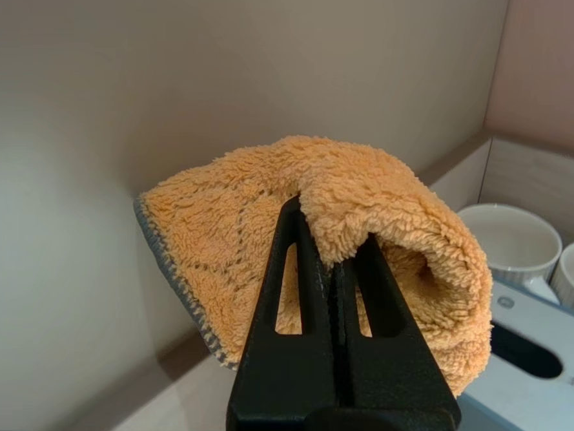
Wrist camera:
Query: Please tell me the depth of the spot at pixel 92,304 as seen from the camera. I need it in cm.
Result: Estimated at 18.0 cm.
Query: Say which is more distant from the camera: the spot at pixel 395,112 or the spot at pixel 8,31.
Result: The spot at pixel 395,112 is more distant.
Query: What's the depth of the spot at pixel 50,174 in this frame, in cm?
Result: It's 14.8 cm away.
